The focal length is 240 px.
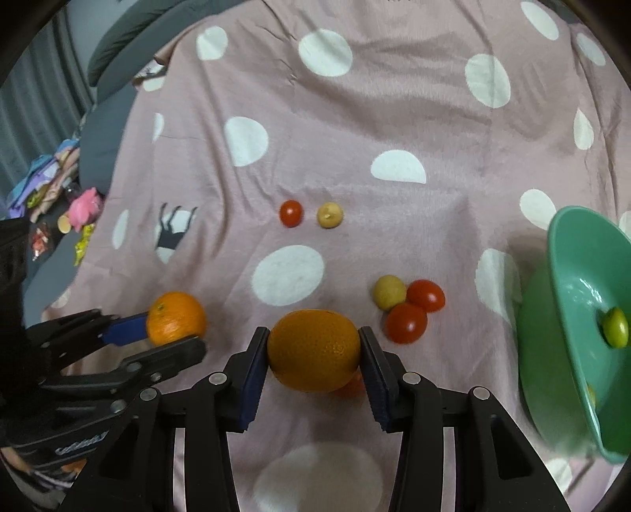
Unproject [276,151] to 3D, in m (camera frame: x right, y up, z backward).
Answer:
(-0.046, 0.145, -0.269)

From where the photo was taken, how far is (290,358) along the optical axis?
0.318 feet

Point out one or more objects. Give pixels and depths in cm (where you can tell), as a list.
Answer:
- small green fruit (613,333)
- green bowl (568,275)
- yellow fruit (329,214): 23.9 cm
- red tomato (352,386)

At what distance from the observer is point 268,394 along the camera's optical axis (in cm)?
15.4

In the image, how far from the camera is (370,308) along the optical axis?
185 millimetres

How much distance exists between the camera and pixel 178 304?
0.128 metres

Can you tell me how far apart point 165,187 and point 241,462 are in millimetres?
318

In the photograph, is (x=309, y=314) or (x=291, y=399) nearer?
(x=309, y=314)

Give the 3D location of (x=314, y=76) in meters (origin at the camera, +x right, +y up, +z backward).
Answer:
(0.001, 0.232, -0.223)

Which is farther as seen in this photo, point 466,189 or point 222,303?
point 466,189

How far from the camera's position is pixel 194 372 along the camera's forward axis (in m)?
0.171

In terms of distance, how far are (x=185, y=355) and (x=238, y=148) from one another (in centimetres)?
24.9

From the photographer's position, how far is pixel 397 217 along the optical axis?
22.9cm

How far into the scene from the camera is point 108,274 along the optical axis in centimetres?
29.4

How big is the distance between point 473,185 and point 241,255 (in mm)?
292

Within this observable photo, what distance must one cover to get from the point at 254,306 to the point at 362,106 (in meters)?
0.252

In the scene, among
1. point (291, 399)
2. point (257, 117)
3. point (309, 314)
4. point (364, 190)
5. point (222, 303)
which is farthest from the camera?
point (257, 117)

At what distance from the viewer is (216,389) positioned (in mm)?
69
